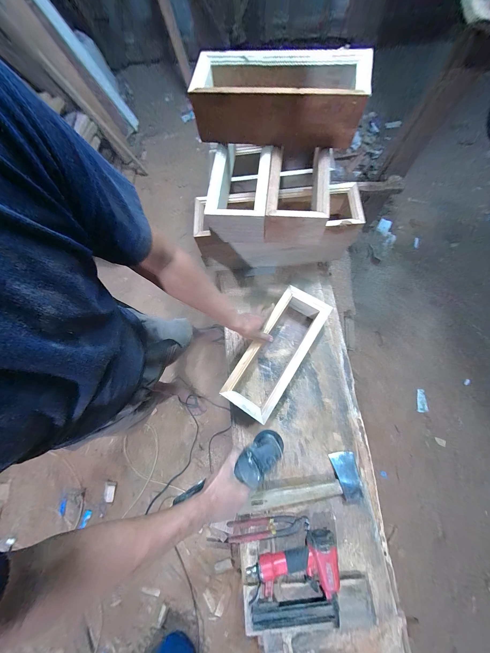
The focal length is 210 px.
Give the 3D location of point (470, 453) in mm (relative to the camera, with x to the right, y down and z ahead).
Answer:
(1474, 831, 1379)

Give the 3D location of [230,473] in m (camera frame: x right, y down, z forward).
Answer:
(-0.030, 0.303, 0.436)

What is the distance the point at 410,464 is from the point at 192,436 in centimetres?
140.9

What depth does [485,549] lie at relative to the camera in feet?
4.167

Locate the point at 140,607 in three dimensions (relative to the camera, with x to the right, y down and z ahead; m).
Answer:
(-0.578, 1.554, 1.169)

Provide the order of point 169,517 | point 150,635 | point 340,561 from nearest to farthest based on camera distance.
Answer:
1. point 169,517
2. point 340,561
3. point 150,635

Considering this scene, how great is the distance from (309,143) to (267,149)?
0.110 m

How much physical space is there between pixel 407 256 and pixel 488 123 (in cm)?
108.9

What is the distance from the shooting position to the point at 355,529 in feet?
1.914

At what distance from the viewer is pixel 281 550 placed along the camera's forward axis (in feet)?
1.851

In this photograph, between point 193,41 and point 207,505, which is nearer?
point 207,505

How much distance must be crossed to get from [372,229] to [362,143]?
77.0 cm

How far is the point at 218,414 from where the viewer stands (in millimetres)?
1269

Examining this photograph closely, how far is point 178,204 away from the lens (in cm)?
169.3

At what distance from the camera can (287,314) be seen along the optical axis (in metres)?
0.757

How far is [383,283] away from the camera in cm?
170.4

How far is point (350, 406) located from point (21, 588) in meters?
0.737

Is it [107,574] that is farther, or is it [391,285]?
[391,285]

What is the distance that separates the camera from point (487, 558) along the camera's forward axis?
4.110ft

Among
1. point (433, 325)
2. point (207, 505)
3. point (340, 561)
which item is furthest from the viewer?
point (433, 325)

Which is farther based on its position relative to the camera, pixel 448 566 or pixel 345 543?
pixel 448 566

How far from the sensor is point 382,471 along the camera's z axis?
1369mm

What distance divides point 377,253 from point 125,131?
2.395 metres
